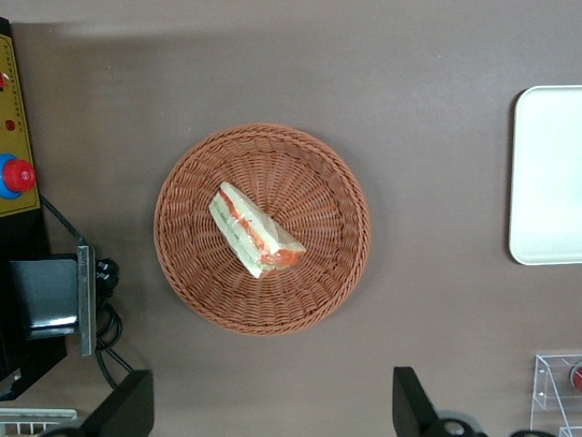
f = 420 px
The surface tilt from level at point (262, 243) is 39°.
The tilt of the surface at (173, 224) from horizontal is 59°.
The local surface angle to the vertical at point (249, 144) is 31°.
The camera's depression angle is 79°.
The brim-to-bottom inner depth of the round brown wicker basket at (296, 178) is 0.045 m.
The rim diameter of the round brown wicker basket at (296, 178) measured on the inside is 0.274 m.
